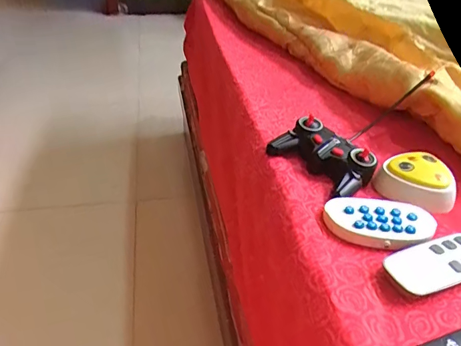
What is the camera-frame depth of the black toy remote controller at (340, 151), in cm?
56.2
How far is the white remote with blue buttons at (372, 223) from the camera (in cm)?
44.5
